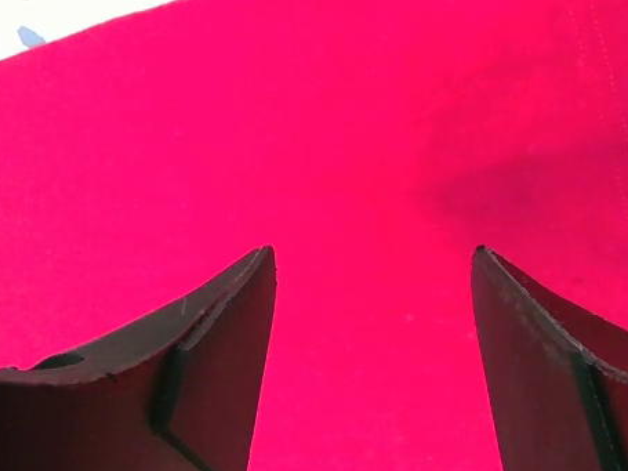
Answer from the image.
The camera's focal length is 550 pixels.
Q1. So is the red cloth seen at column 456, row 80 left of the fingers, or right of them?
A1. right

Q2. If we only count the gripper's forward direction, how far is the red cloth from the fingertips? (Unit: centimeters) Number only.
A2. 7.2

